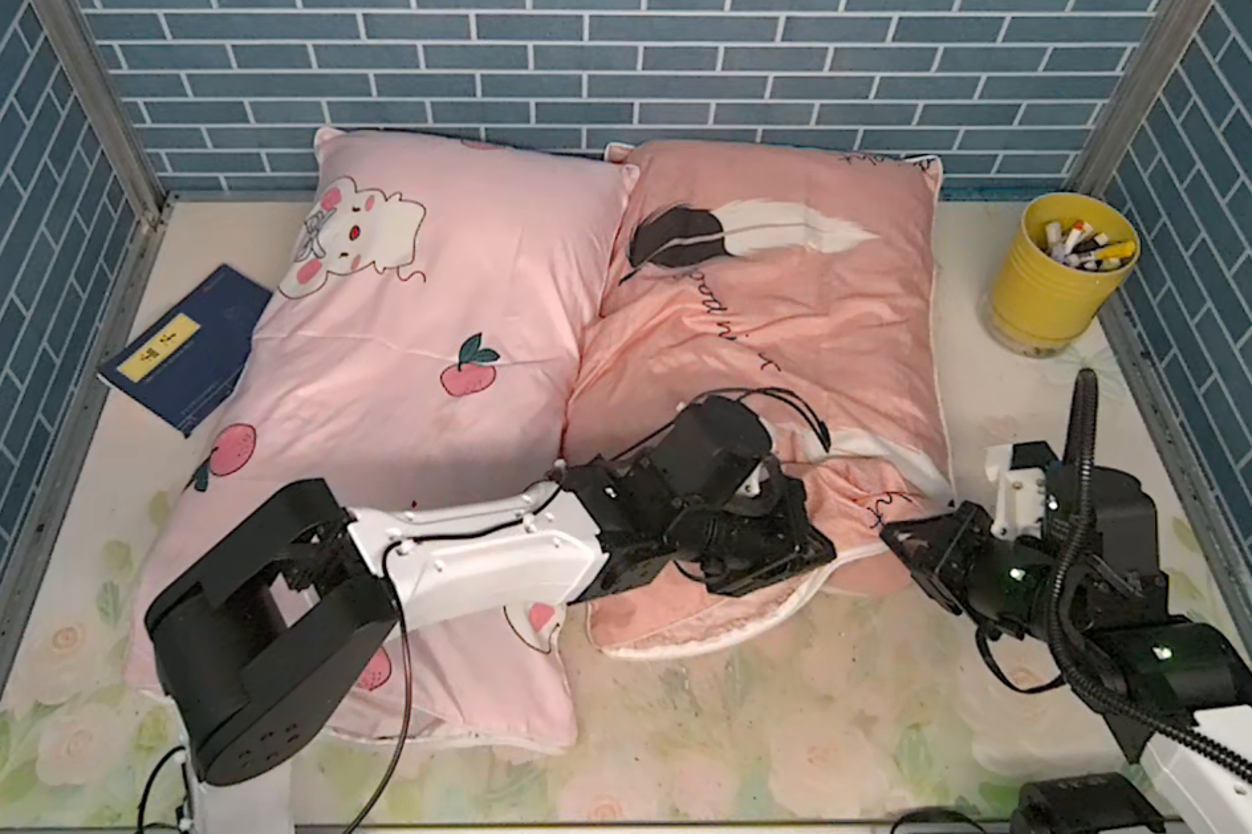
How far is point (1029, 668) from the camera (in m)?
0.867
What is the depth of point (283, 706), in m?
0.458
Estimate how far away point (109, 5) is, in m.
1.058
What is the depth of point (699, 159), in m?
1.156
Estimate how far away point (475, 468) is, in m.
0.864
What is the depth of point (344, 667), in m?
0.467
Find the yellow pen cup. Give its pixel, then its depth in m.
(1068, 260), 0.990 m
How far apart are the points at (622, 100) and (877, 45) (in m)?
0.295
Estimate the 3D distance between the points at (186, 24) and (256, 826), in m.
0.811
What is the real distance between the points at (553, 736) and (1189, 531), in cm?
65.1
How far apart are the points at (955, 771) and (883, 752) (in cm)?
5.9
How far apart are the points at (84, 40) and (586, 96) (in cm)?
55.8
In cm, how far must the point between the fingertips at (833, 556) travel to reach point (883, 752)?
17.9
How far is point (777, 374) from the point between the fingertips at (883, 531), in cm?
18.7
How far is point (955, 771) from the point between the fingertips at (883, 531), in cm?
21.0
